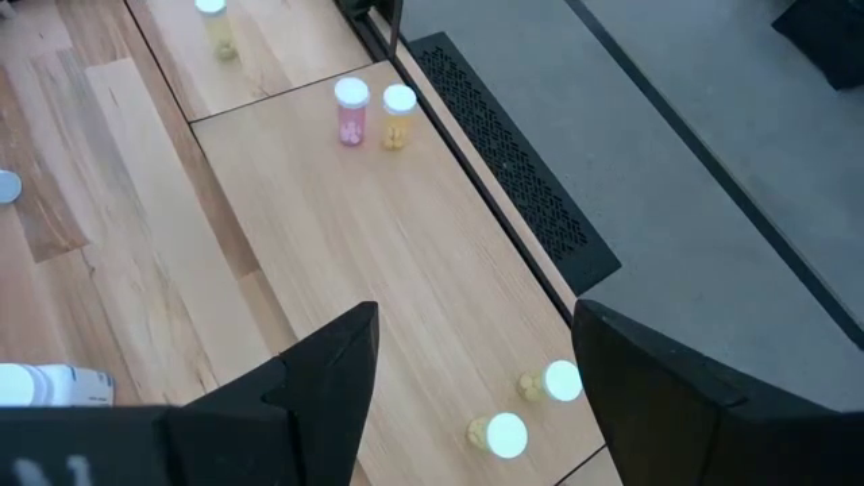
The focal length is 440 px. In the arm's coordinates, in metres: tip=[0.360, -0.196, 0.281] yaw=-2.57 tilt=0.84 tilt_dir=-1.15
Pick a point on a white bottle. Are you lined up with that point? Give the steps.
White bottle: at (51, 385)
Going straight down, the gripper lands at: (398, 416)
Gap right in the picture ≈ -0.219 m
Gap up in the picture ≈ 0.010 m
Picture right, in the arm's axes = (cos(yaw), sin(yaw)) = (cos(-2.57), sin(-2.57)) = (-0.841, -0.541)
Picture up, in the arm's axes = (-sin(yaw), cos(yaw)) = (0.541, -0.841)
Move = gap right × picture right + gap up × picture up = -0.219 × (-0.841, -0.541) + 0.010 × (0.541, -0.841) = (0.190, 0.110) m
New position = tip + move = (0.360, -0.196) + (0.190, 0.110) = (0.550, -0.086) m
Distance to move = √(0.190² + 0.110²) = 0.220 m
Lined up (within 0.02 m)? 0.220 ≥ 0.02, so no
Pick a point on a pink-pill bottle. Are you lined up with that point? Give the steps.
Pink-pill bottle: at (353, 89)
Going straight down, the gripper lands at: (398, 416)
Gap right in the picture ≈ -0.054 m
Gap up in the picture ≈ 0.236 m
Picture right, in the arm's axes = (cos(yaw), sin(yaw)) = (cos(-2.57), sin(-2.57)) = (-0.841, -0.541)
Picture up, in the arm's axes = (-sin(yaw), cos(yaw)) = (0.541, -0.841)
Move = gap right × picture right + gap up × picture up = -0.054 × (-0.841, -0.541) + 0.236 × (0.541, -0.841) = (0.173, -0.169) m
New position = tip + move = (0.360, -0.196) + (0.173, -0.169) = (0.533, -0.365) m
Distance to move = √(0.173² + (-0.169)²) = 0.242 m
Lined up (within 0.02 m)? 0.242 ≥ 0.02, so no
